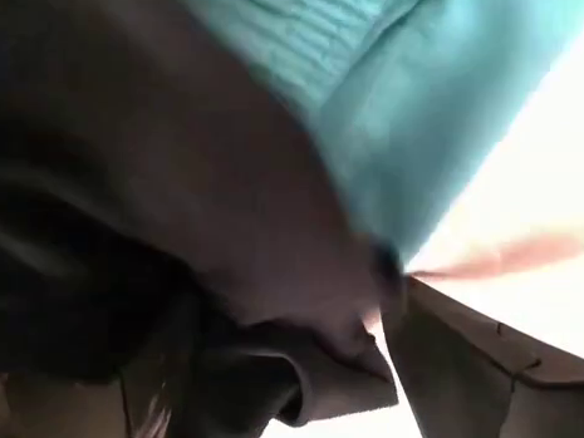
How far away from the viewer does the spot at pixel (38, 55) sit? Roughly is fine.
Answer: 3 in
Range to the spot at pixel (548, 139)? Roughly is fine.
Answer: 4 in
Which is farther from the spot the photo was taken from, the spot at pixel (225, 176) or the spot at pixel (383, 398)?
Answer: the spot at pixel (383, 398)
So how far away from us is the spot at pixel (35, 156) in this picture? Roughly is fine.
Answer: 3 in
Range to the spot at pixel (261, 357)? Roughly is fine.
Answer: 4 in
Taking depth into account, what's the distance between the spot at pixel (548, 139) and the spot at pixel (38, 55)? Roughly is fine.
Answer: 5 in
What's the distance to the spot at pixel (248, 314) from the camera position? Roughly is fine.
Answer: 4 in
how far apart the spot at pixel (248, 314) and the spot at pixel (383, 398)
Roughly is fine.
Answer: 2 in
